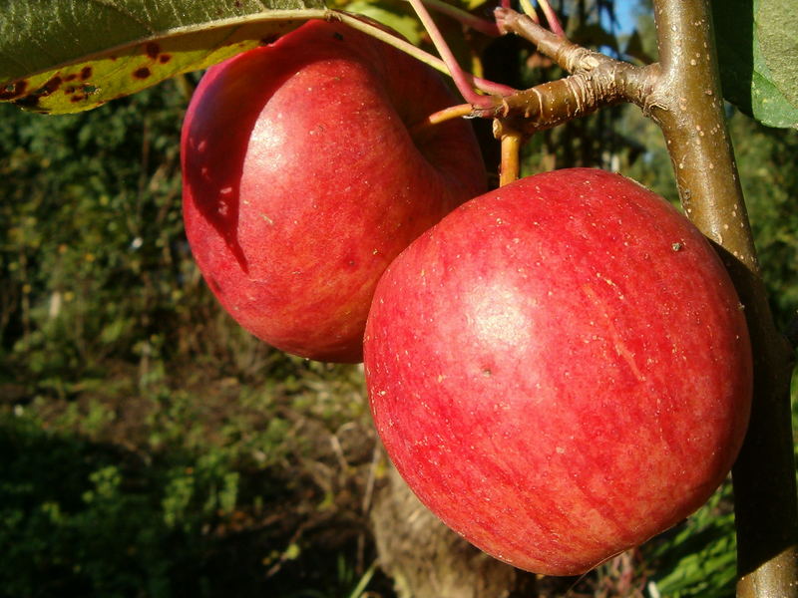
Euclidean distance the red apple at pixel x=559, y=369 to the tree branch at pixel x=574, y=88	0.057 m
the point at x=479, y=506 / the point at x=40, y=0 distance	0.125 m
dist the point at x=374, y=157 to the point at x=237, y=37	0.037 m
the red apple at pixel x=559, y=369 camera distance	0.199 m
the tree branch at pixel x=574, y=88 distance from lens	0.217 m
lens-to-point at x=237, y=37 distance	0.224 m
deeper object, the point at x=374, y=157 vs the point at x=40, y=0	the point at x=374, y=157
